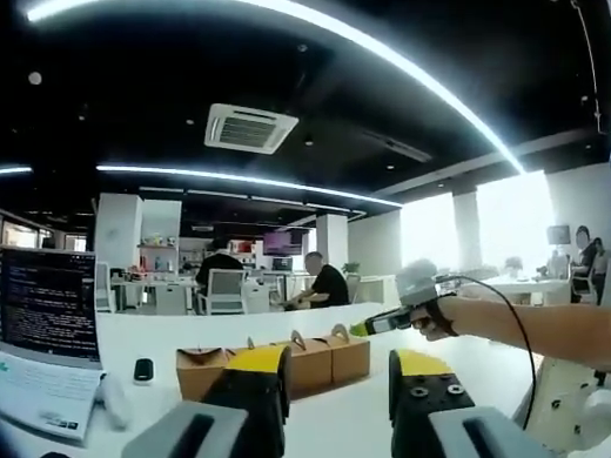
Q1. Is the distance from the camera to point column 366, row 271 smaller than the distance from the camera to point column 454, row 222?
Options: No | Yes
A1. No

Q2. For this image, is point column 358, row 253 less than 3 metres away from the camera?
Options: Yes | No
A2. No

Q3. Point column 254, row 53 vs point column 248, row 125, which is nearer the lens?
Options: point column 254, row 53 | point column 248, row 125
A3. point column 254, row 53

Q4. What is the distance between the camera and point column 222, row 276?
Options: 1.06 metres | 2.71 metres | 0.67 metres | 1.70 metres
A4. 2.71 metres

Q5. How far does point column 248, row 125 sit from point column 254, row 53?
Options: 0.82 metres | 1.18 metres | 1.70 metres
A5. 0.82 metres

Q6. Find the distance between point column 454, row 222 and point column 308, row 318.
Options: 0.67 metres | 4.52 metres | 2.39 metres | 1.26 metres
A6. 4.52 metres

